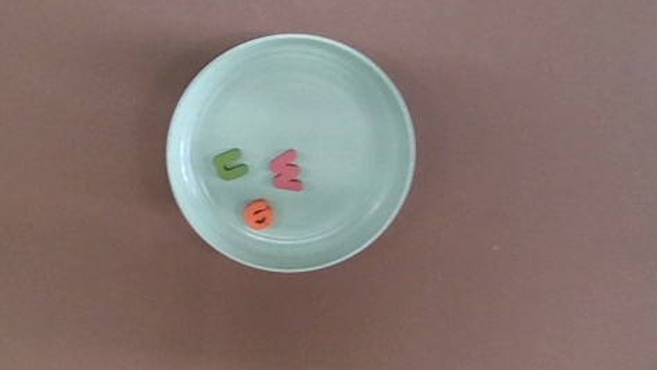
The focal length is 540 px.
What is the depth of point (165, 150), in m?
0.46
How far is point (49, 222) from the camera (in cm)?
47.9
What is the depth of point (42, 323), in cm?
51.3
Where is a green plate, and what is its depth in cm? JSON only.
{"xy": [291, 124], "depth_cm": 44.3}
